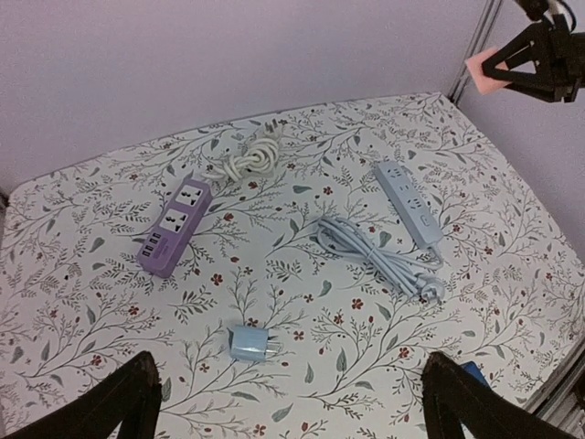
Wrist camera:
Input: Would `dist(the purple power strip) > dist(the pink plug block at pixel (486, 84))` evaluate to true, with dist measured from the camera?
Output: yes
Input: Which has fewer pixel columns between it and the image's left edge: the purple power strip or the pink plug block at pixel (486, 84)?
Output: the purple power strip
Input: Which direction, right or left in the image, do you nudge the purple power strip to move it nearer the pink plug block at pixel (486, 84)?
Output: right
